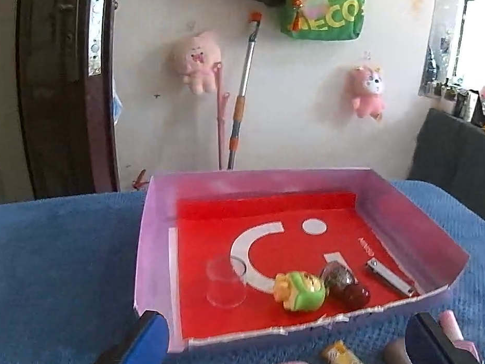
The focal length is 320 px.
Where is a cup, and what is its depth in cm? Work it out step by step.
Pixel: (225, 272)
Opposite edges: (207, 282), (245, 282)
Apparent size = 245 − 207 = 38 px
True size ≈ 3.9 cm
Distance from the camera = focal length × true size ÷ apparent size = 320 × 3.9 ÷ 38 = 32.8 cm
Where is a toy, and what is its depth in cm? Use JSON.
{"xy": [366, 81], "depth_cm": 121.3}
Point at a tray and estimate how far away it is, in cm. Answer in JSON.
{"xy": [263, 218], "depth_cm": 42.2}
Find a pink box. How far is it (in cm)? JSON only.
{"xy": [418, 246], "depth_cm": 36.5}
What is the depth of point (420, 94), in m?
1.401
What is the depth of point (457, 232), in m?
0.464
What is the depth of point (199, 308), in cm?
28.4
